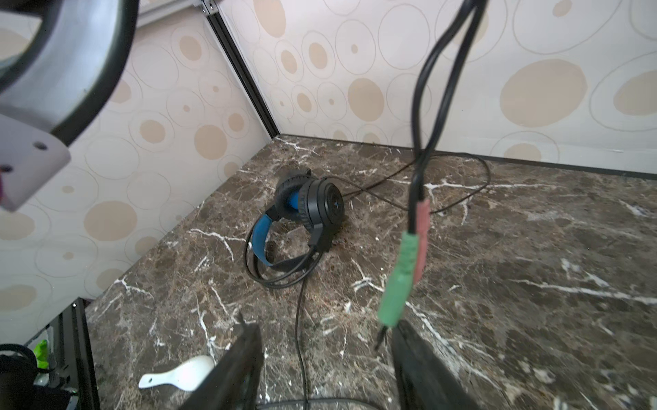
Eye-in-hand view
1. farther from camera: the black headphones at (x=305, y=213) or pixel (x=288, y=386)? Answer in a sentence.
The black headphones at (x=305, y=213) lie farther out.
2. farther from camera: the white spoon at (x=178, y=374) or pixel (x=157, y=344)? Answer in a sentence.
Pixel (x=157, y=344) lies farther out.
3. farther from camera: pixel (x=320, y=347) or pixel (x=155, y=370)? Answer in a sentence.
Pixel (x=155, y=370) lies farther out.
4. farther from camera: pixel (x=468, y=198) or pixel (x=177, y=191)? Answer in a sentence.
Pixel (x=177, y=191) lies farther out.
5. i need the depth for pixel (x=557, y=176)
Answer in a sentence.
Pixel (x=557, y=176) sits about 37.4 centimeters away.
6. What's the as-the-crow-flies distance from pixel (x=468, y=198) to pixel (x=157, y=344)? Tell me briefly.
Approximately 61.3 centimeters.
